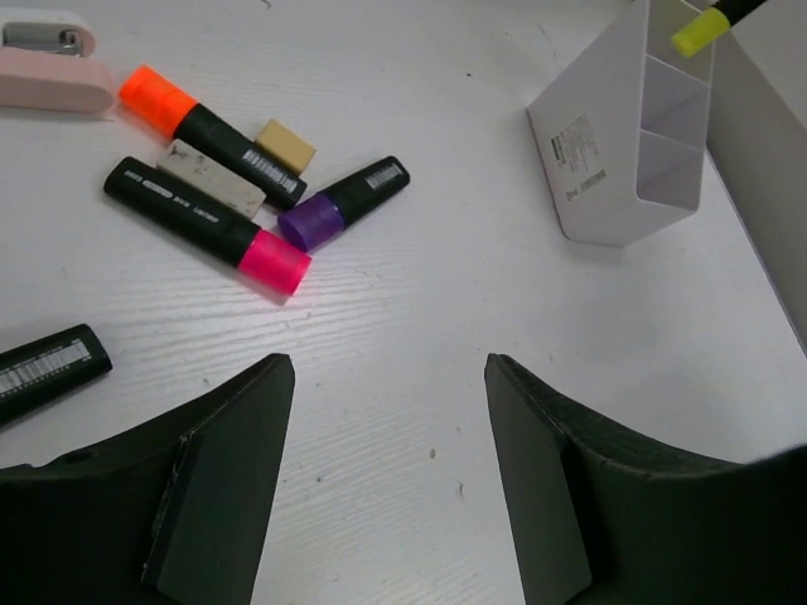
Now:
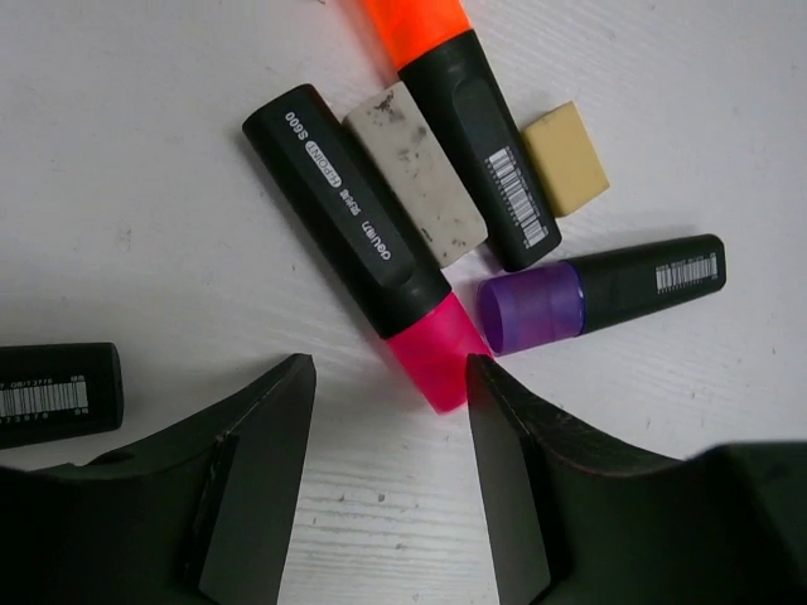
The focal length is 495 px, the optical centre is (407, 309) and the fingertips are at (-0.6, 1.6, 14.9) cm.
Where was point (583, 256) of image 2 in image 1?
[324, 189]
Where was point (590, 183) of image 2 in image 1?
[305, 152]
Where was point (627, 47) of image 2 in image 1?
[289, 88]
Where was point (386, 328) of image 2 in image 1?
[233, 260]
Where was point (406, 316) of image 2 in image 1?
[242, 248]
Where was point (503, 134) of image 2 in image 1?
[245, 144]
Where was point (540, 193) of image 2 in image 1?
[281, 165]
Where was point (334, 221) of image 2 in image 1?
[178, 215]
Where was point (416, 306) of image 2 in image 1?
[245, 240]
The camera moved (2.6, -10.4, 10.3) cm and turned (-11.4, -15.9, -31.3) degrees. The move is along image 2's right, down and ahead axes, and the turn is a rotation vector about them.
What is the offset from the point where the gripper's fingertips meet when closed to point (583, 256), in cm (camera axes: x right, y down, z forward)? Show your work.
In image 1: (324, 189)
Lens distortion: small
With the camera's turn undone = (324, 189) rotated by (11.4, 15.9, 31.3) degrees = (564, 90)
Parallax in y = 90 − 256 = -166 px
Pixels from centre = 90 − 309 = -219 px
Depth = (focal length × move down − pixels from centre × move ahead) / parallax = (495 × (-10.4) − (-219) × 10.3) / (-166) = (-5148 − (-2255.7)) / (-166) = -2892.3 / (-166) = 17.4 cm
Right of the camera = (x − centre x) × depth / focal length = (583 − 407) × 17.4 / 495 = 6.2 cm
Down from the camera = (y − centre y) × depth / focal length = (256 − 309) × 17.4 / 495 = -1.9 cm
Offset = (right, down, depth) − fingertips = (6.2, -1.9, 17.4) − (-0.6, 1.6, 14.9) = (6.8, -3.5, 2.5) cm
Would closing now pinch that exact spot? no
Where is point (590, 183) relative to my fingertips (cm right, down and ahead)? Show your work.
In image 1: (305, 152)
Lens distortion: small
With the camera's turn undone = (305, 152) rotated by (11.4, 15.9, 31.3) degrees = (569, 42)
Parallax in y = 42 − 183 = -141 px
Pixels from centre = 42 − 309 = -267 px
Depth = (focal length × move down − pixels from centre × move ahead) / parallax = (495 × (-10.4) − (-267) × 10.3) / (-141) = (-5148 − (-2750.1)) / (-141) = -2397.9 / (-141) = 17.0 cm
Right of the camera = (x − centre x) × depth / focal length = (590 − 407) × 17.0 / 495 = 6.3 cm
Down from the camera = (y − centre y) × depth / focal length = (183 − 309) × 17.0 / 495 = -4.3 cm
Offset = (right, down, depth) − fingertips = (6.3, -4.3, 17.0) − (-0.6, 1.6, 14.9) = (6.9, -5.9, 2.1) cm
Would closing now pinch that exact spot? no
